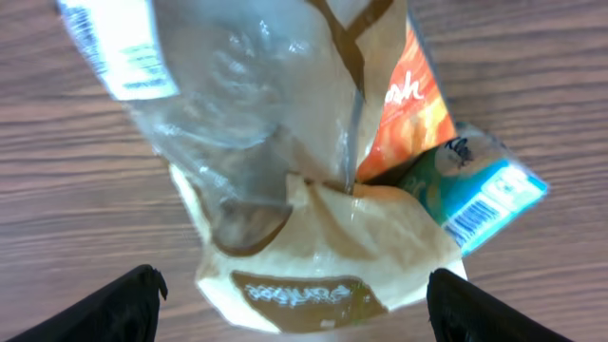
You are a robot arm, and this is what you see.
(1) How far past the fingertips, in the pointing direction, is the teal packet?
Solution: 1.8 in.
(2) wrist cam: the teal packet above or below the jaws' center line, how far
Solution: Up: 0.4 in.
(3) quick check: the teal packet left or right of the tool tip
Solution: Right.
